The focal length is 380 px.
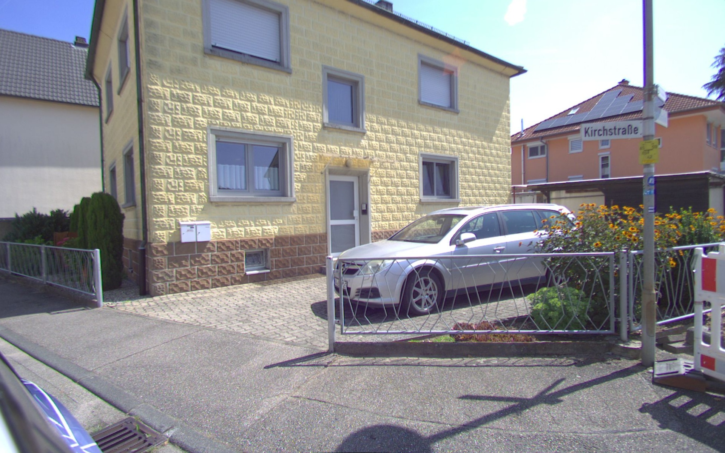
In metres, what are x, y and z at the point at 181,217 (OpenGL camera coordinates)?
(-3.34, 0.14, -7.18)

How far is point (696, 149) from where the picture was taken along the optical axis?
21.9 meters

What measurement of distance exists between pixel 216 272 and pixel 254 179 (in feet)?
6.94

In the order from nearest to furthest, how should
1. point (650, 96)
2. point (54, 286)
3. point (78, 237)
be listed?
point (650, 96) < point (54, 286) < point (78, 237)

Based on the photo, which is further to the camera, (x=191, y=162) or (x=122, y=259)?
(x=122, y=259)

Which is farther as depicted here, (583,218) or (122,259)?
(122,259)

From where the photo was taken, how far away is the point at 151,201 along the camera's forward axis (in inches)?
271

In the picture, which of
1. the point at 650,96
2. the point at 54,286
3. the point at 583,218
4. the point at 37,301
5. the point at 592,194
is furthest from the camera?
the point at 592,194

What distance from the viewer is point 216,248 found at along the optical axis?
7.56 meters

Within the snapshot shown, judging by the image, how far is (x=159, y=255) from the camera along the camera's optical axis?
22.6ft

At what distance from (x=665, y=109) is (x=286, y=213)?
680cm

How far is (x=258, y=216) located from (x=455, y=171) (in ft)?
23.0

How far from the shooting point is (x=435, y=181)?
12.0m

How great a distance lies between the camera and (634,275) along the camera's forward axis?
11.8ft

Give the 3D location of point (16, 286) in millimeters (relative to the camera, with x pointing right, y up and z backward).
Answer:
(-8050, -1411, -8901)

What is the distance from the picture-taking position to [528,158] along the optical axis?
98.0 ft

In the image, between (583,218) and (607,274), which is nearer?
(607,274)

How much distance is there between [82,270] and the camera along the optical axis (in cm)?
864

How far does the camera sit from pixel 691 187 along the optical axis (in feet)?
34.7

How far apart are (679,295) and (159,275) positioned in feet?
25.8

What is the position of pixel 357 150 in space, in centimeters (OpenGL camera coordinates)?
(1, 189, -978)

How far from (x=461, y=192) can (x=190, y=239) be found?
8590 mm

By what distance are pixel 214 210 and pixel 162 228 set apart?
999 mm
